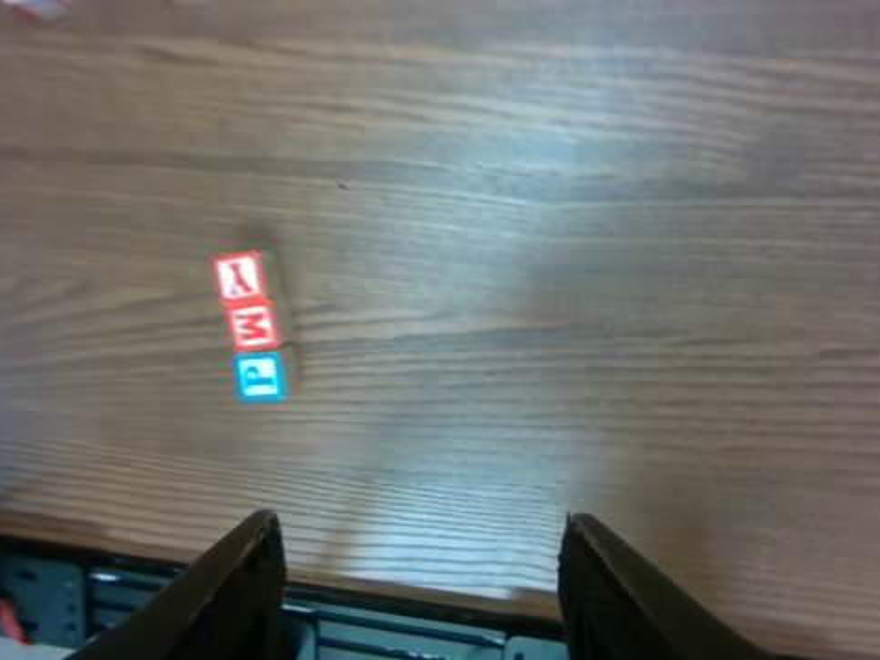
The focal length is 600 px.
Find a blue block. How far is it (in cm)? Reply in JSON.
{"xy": [259, 365], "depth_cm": 37.7}
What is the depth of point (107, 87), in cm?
39.6
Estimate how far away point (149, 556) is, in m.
0.448
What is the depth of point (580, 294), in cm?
36.6
